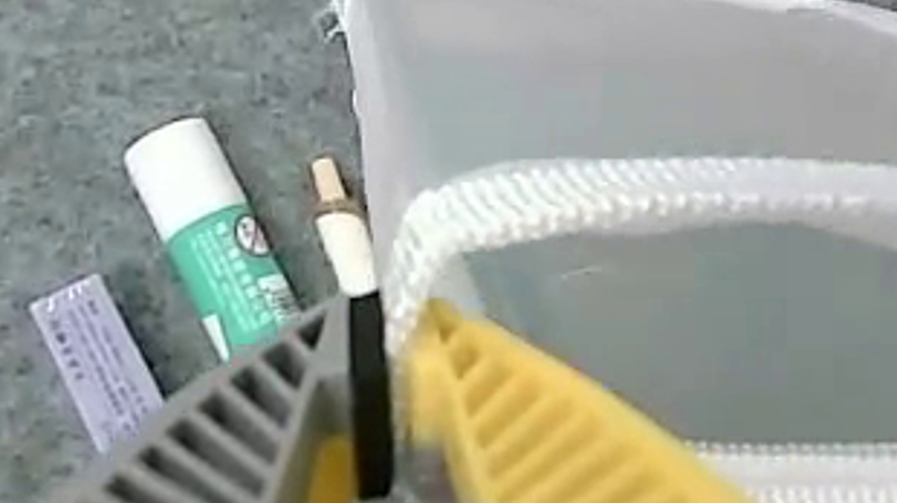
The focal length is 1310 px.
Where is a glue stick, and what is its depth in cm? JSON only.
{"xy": [215, 238], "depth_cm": 27.3}
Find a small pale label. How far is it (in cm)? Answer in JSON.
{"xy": [96, 357], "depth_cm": 26.2}
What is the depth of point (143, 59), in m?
0.298
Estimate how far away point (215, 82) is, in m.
0.300
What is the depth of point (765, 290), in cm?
30.2
